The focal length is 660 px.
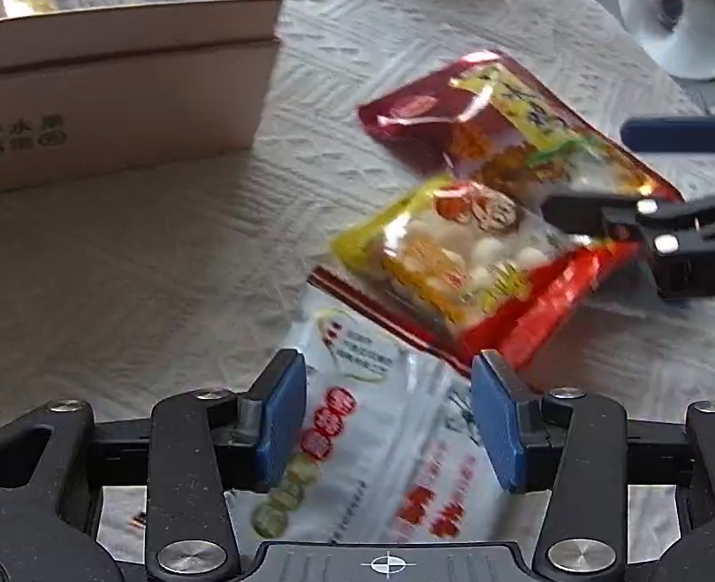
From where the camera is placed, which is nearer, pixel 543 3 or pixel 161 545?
pixel 161 545

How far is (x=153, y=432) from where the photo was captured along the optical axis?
92mm

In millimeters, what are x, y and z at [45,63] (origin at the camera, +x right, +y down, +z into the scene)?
(-92, -64, 170)

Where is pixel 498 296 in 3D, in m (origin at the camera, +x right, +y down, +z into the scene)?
(0.046, 0.002, 0.213)

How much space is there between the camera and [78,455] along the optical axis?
0.084m

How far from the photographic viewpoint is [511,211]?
9.39 inches

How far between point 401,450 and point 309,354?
0.037 meters

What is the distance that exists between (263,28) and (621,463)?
17.7 cm

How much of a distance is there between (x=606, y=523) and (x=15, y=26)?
179mm

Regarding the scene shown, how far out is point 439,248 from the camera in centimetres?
22.1

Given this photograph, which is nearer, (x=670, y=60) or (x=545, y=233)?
(x=545, y=233)

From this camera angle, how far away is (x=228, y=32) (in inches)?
7.80

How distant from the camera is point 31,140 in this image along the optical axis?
0.618 feet

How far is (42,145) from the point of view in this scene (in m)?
0.193

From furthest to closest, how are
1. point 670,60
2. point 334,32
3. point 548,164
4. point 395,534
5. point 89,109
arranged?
point 670,60, point 334,32, point 548,164, point 89,109, point 395,534

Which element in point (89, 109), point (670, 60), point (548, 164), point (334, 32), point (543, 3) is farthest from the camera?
point (670, 60)

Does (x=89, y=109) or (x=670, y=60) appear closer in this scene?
(x=89, y=109)

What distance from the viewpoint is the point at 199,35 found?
193mm

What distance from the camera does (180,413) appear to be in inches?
3.86

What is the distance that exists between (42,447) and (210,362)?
104mm

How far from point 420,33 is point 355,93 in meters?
0.080

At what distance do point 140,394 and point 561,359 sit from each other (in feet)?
0.476

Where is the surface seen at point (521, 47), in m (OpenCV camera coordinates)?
(0.097, -0.144, 0.367)
